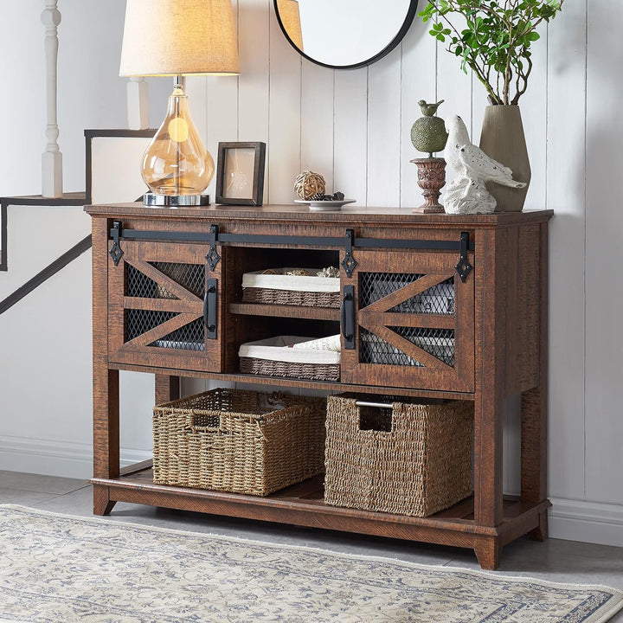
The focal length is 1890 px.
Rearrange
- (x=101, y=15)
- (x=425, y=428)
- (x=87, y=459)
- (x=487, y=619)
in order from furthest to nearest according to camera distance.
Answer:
1. (x=101, y=15)
2. (x=87, y=459)
3. (x=425, y=428)
4. (x=487, y=619)

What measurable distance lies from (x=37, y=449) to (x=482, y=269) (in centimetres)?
258

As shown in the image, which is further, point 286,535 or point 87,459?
point 87,459

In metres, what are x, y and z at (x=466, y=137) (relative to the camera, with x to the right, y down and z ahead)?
(0.40, -0.45, 4.88)

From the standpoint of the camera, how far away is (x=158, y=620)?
13.7 feet

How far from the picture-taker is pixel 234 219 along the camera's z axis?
17.2 ft

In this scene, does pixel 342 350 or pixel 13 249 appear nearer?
pixel 342 350

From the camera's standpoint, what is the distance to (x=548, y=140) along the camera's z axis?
5.28 meters

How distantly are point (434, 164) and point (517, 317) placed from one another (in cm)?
46

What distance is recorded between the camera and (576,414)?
5.31m

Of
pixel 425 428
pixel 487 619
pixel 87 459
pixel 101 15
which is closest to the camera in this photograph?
pixel 487 619

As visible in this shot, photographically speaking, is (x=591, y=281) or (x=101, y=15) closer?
(x=591, y=281)

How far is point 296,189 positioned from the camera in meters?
5.57

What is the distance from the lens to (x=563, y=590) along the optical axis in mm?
4534

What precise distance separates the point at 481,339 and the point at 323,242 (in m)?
0.57

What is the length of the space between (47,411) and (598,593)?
2.80m

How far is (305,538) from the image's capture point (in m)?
5.34

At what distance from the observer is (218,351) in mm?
5306

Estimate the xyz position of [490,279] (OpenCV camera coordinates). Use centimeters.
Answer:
(44, -8, 467)

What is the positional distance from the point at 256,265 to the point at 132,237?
37 centimetres

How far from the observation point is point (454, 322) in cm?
478

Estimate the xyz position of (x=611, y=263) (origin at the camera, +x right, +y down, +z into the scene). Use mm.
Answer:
(822, -132, 5175)

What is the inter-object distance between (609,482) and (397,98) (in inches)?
51.1
